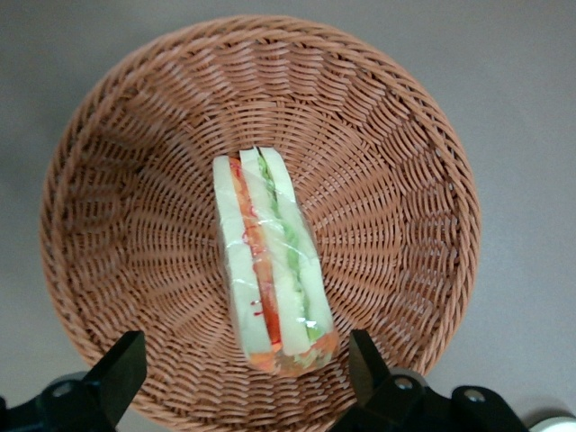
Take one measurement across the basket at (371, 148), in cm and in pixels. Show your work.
Actual size ≈ 28.6 cm
Edges: (41, 224), (479, 224)
Apparent size = 479 - 41 = 438 px
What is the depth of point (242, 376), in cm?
28.4
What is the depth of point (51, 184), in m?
0.221
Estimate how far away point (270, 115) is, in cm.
25.6
